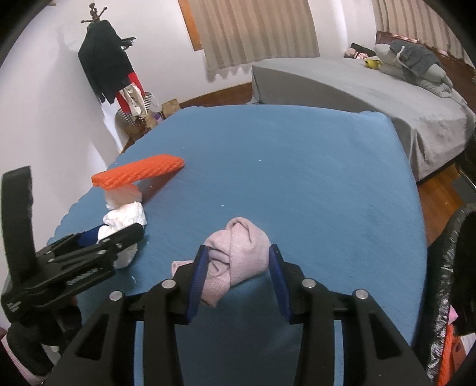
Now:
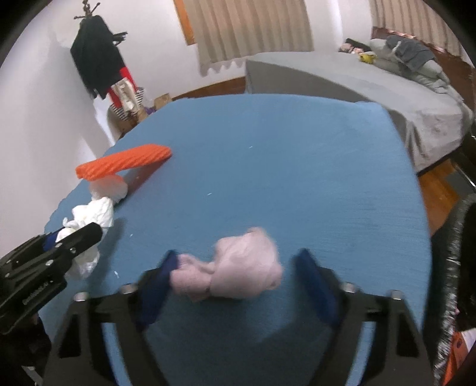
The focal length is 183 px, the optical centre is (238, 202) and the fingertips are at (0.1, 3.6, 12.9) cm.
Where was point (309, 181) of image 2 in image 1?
[315, 192]
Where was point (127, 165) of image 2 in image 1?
[143, 175]
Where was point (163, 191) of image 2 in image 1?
[177, 201]
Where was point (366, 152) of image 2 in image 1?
[369, 164]
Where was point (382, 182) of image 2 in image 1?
[383, 194]
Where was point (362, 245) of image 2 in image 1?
[362, 254]
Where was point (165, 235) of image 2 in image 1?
[183, 241]
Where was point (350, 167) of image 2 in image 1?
[353, 178]
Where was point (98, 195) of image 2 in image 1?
[114, 203]
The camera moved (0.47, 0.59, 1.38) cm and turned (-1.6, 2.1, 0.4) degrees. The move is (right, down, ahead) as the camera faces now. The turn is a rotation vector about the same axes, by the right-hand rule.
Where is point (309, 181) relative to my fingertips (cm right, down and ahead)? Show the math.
Match in image 1: (315, 192)
Lens distortion: small
Without the rotation = (315, 192) rotated by (1.6, -2.1, -0.4) degrees = (307, 187)
Parallax in y = 187 - 181 = 6 px, too small to triangulate
Depth by eye ~ 16.1 cm
Right of the camera ~ 6.6 cm
Down from the camera ~ -1.9 cm
From the fingertips = (right, down, depth) - fingertips = (6.6, -1.9, 16.1) - (0.1, 3.6, 12.9) = (6.5, -5.5, 3.2) cm
Would the fingertips close on that exact spot? no
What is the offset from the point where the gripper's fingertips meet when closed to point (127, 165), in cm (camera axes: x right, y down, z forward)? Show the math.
Match in image 1: (143, 175)
Lens distortion: too large to triangulate
Depth by eye ~ 17.8 cm
Right of the camera ~ -12.6 cm
Down from the camera ~ -4.2 cm
From the fingertips = (right, down, depth) - fingertips = (-12.6, -4.2, 17.8) - (0.1, 3.6, 12.9) = (-12.7, -7.8, 4.9) cm
Would the fingertips close on that exact spot? no
